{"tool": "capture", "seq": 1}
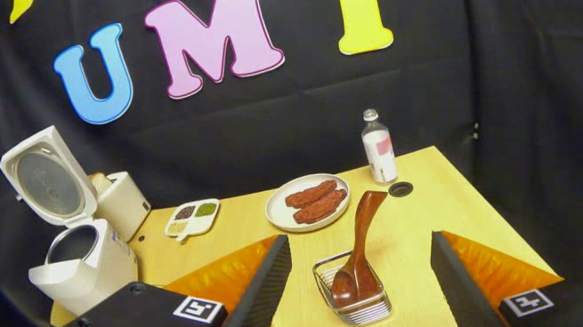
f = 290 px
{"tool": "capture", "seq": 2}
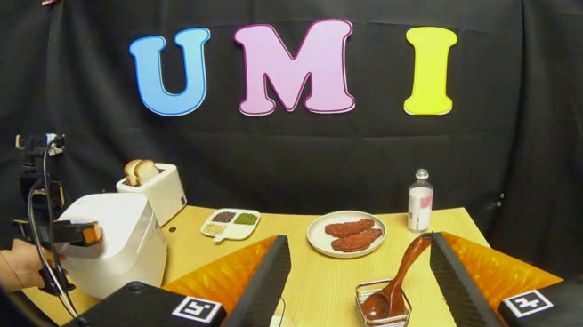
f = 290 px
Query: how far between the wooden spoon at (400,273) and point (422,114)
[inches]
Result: roughly 22.3 inches
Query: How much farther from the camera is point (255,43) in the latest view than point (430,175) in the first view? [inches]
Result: 8.0 inches
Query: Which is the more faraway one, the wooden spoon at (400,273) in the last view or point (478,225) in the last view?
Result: point (478,225) in the last view
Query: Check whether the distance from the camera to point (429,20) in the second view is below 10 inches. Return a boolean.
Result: false
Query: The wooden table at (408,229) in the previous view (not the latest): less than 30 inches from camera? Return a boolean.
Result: true
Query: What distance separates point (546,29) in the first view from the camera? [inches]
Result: roughly 15.0 inches
